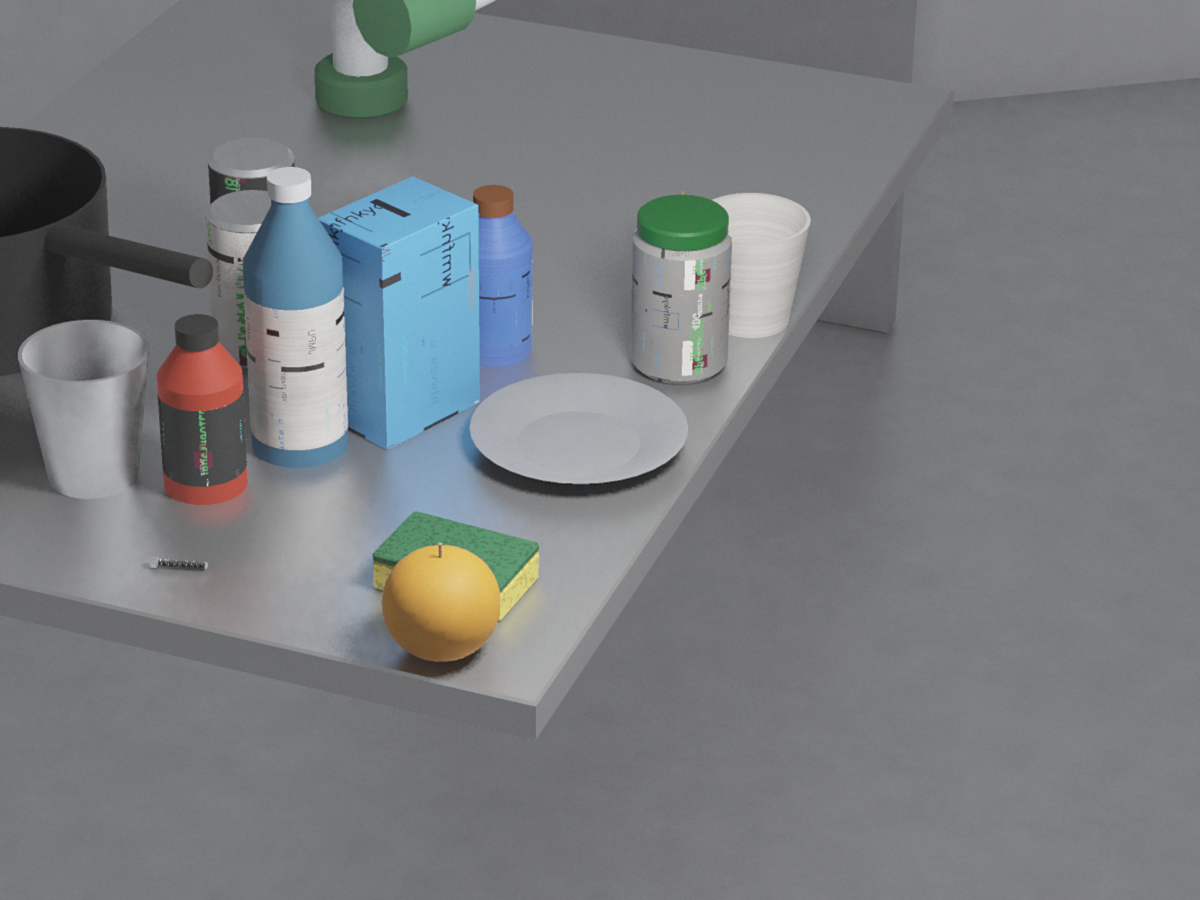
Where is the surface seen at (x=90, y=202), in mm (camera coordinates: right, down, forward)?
(-381, -185, 2379)

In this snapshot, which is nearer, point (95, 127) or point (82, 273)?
point (82, 273)

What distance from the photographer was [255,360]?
7.364 ft

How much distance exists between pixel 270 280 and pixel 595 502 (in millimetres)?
276

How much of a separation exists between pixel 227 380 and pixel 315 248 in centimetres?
11.0

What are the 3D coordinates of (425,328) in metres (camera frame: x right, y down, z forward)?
(-0.125, -0.087, 2.280)

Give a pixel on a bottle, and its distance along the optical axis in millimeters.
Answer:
(503,279), 2368 millimeters

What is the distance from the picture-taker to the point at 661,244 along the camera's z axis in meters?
2.327

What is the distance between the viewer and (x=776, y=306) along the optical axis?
7.995 feet

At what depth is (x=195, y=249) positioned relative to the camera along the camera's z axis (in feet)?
8.417

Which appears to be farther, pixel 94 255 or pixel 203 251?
pixel 203 251

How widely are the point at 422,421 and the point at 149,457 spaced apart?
199mm

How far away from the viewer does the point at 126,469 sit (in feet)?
7.339

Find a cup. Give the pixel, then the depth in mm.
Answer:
(87, 403), 2184 mm

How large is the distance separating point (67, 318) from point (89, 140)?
38.5cm

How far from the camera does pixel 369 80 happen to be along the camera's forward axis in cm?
276.8

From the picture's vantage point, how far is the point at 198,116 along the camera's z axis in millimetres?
2783

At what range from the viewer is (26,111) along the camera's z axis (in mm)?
4627

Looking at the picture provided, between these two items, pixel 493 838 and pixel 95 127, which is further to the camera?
pixel 493 838
